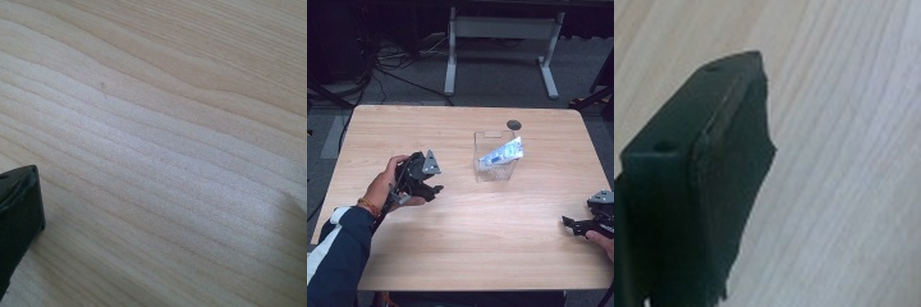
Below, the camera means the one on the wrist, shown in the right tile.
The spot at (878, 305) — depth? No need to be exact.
around 17 cm
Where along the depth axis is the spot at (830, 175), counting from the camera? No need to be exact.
around 19 cm
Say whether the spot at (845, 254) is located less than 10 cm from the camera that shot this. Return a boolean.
false
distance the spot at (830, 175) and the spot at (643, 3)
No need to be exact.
around 12 cm
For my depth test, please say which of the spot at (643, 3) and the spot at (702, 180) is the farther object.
the spot at (643, 3)
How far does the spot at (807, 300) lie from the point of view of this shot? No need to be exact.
around 19 cm
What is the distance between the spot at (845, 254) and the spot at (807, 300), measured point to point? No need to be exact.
around 2 cm
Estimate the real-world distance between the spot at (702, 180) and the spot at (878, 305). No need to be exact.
around 11 cm
